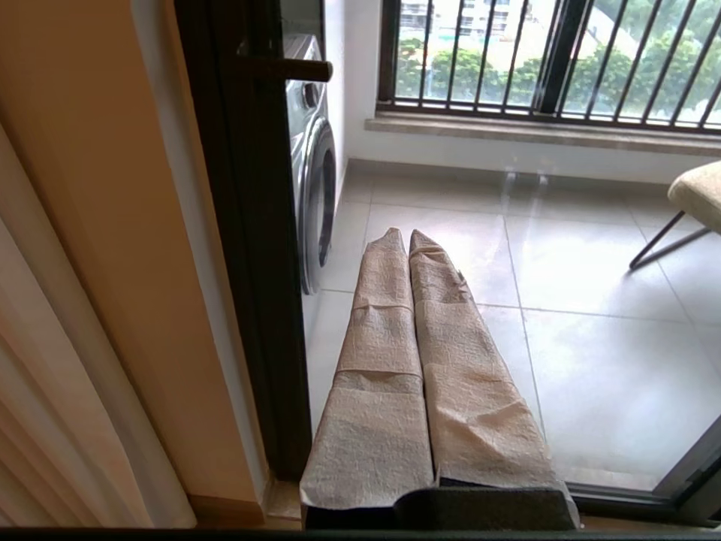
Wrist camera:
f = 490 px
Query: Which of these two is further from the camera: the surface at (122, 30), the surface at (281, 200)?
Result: The surface at (281, 200)
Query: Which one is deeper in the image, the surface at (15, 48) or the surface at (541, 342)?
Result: The surface at (541, 342)
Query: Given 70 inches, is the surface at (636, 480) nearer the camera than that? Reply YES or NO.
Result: YES
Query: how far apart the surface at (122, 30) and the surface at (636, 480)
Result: About 55.7 inches
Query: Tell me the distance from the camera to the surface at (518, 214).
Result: About 79.8 inches
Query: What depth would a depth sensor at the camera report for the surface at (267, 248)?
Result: About 28.2 inches
